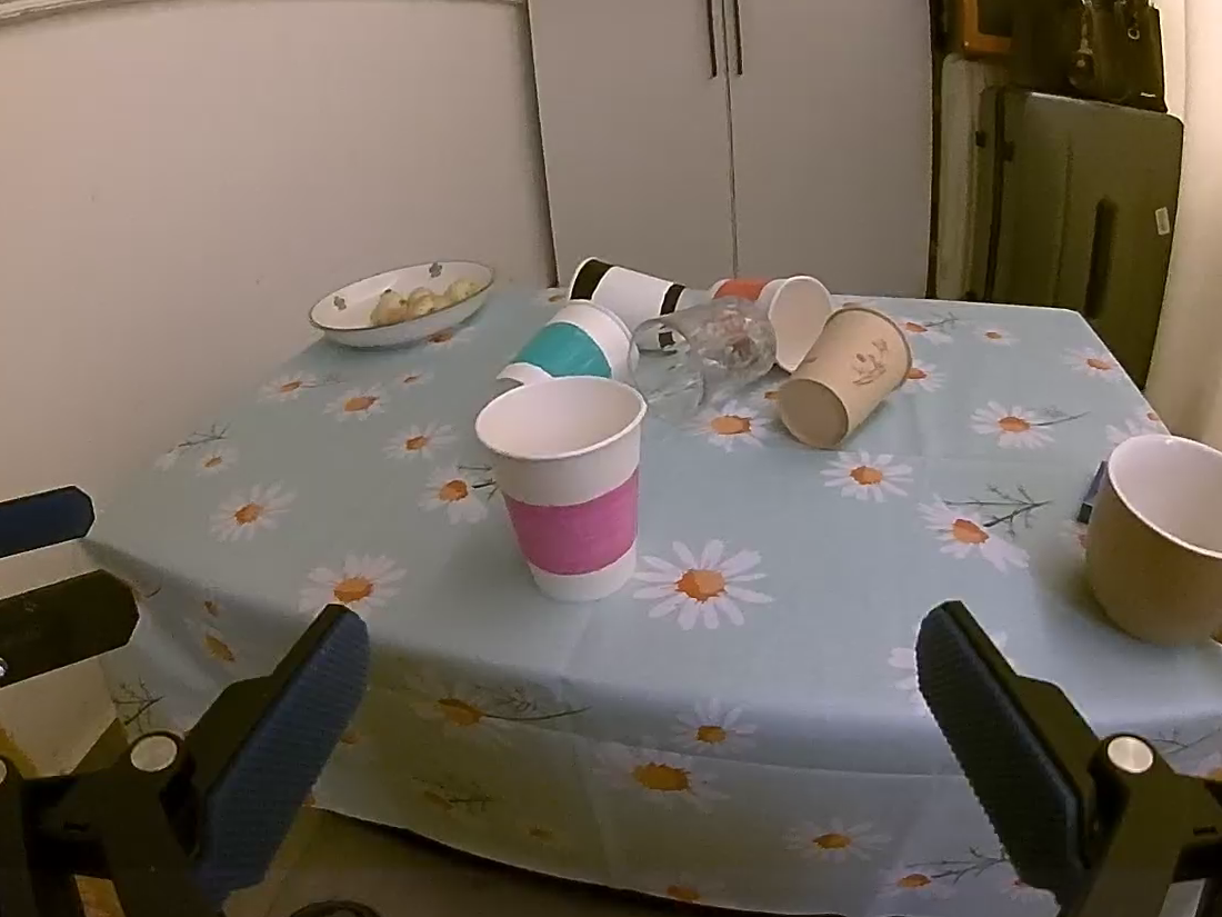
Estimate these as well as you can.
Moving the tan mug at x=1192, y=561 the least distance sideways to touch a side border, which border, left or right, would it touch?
right
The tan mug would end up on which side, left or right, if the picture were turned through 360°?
right
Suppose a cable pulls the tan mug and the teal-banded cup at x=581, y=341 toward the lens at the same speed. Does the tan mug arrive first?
yes
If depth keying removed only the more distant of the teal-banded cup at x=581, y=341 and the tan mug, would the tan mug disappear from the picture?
no
